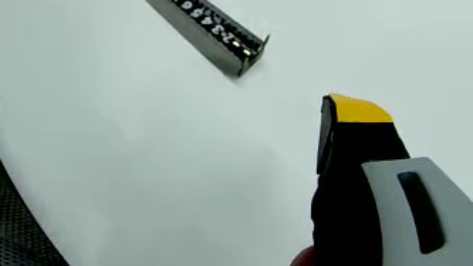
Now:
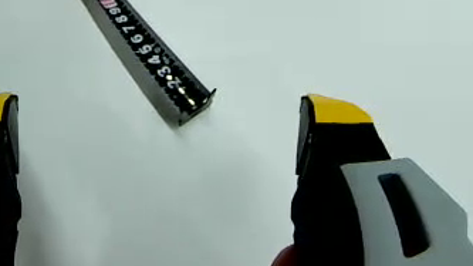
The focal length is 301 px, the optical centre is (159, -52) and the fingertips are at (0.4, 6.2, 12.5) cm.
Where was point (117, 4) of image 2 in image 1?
out of view
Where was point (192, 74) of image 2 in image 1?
[243, 29]
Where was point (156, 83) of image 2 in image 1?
[212, 41]
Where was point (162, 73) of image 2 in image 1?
[216, 31]
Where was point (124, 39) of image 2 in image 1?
[174, 7]
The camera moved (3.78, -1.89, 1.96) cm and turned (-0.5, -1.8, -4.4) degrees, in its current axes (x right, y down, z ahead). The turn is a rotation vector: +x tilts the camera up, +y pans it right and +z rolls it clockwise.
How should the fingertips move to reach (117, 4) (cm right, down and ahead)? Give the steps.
In image 1: out of view, so can't triangulate
Estimated depth ≈ 21.5 cm
Right of the camera = (x − centre x) × depth ÷ focal length = (117 − 159) × 21.5 ÷ 301 = -3.0 cm
Down from the camera = (y − centre y) × depth ÷ focal length = (4 − (-52)) × 21.5 ÷ 301 = 4.0 cm
Offset = (right, down, depth) − fingertips = (-3.0, 4.0, 21.5) − (0.4, 6.2, 12.5) = (-3.4, -2.2, 9.0) cm
Would the fingertips close on that exact spot? no
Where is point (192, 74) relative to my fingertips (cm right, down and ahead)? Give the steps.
In image 1: (243, 29)
Lens distortion: small
Without the rotation = (243, 29) rotated by (0.5, 1.8, 4.4) degrees = (247, 34)
Parallax in x = 247 − 192 = 55 px
Pixels from centre = 247 − 159 = 88 px
Depth = (focal length × move right − pixels from centre × move ahead) ÷ parallax = (301 × 3.78 − 88 × 1.96) ÷ 55 = (1137.78 − 172.48) ÷ 55 = 965.3 ÷ 55 = 17.6 cm
Right of the camera ≈ 2.1 cm
Down from the camera ≈ 7.9 cm
Offset = (right, down, depth) − fingertips = (2.1, 7.9, 17.6) − (0.4, 6.2, 12.5) = (1.7, 1.7, 5.1) cm
Would the fingertips close on that exact spot? no
